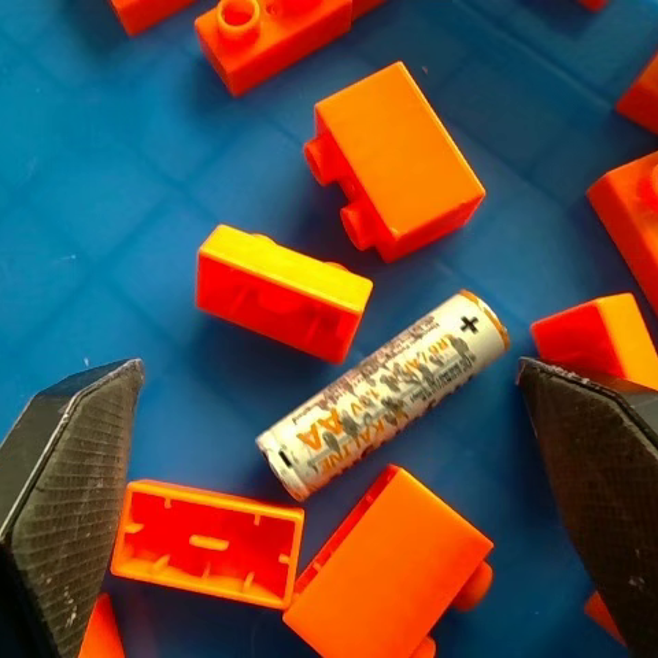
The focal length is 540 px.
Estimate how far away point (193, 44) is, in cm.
13.3
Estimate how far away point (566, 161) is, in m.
0.118
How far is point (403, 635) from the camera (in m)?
0.090
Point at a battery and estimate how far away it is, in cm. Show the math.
Pixel: (384, 392)
Edge pixels: (274, 474), (494, 314)
Span in the image = sqrt((494 - 274)**2 + (474 - 314)**2) = 272 px
Real span ~ 5.0 cm
Depth = focal length * real span / span in the image = 540 * 5.0 / 272 = 9.9 cm
